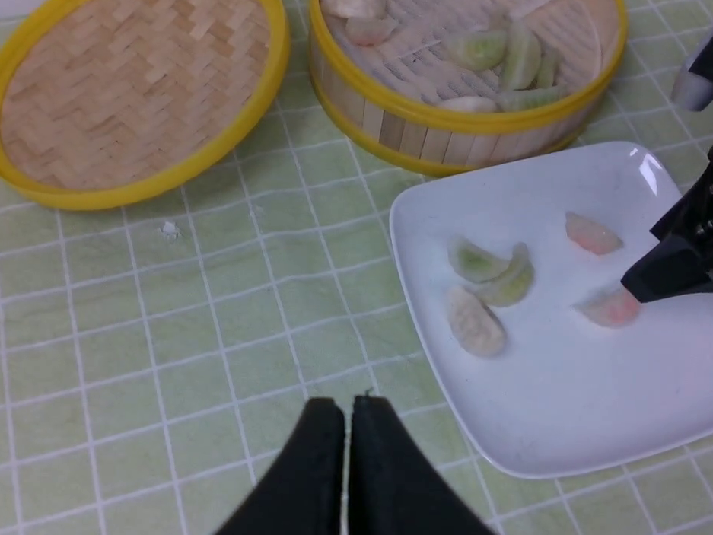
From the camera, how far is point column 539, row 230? The camera sees point column 539, row 230 at a depth of 54.5 cm.
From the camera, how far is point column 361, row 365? The camera sees point column 361, row 365 at a depth of 48.3 cm.
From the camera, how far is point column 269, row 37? The camera sees point column 269, row 37 at a depth of 53.0 cm.
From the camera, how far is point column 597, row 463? The camera sees point column 597, row 463 at a depth of 45.5 cm.
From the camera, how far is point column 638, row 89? The camera sees point column 638, row 89 at a depth of 63.3 cm.
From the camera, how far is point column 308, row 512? The camera sees point column 308, row 512 at a depth of 7.9 cm.
